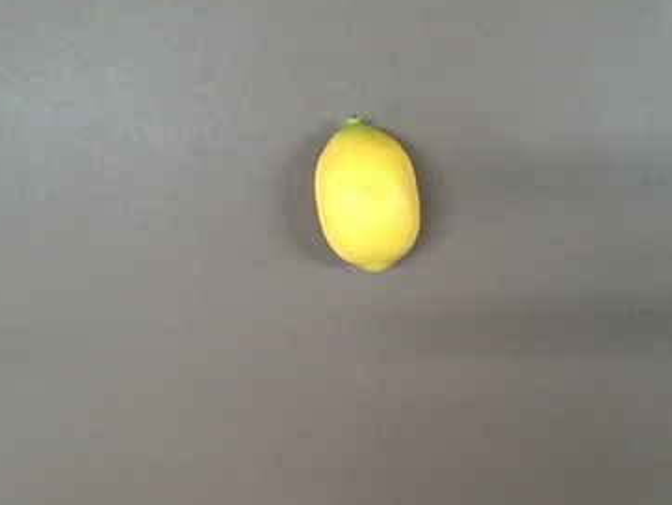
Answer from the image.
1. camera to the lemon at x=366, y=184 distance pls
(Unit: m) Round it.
0.41 m
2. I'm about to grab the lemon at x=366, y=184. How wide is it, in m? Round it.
0.06 m
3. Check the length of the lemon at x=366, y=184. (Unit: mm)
86 mm
